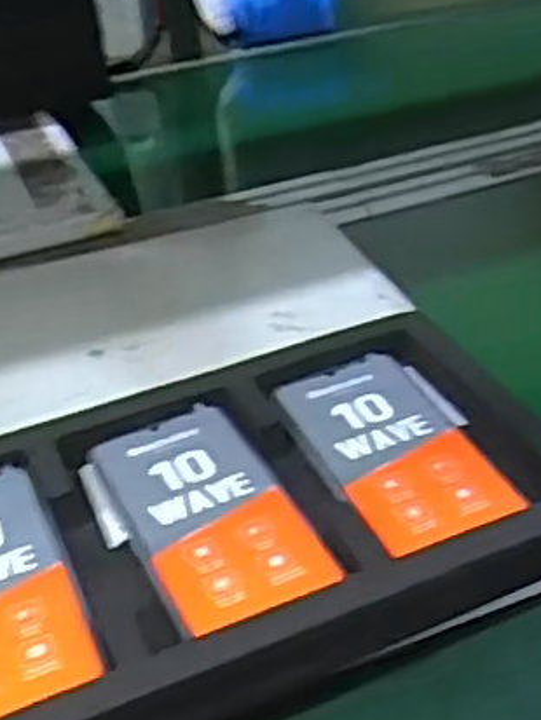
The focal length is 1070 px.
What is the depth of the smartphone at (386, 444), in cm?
58.0
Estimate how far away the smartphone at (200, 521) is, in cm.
54.7
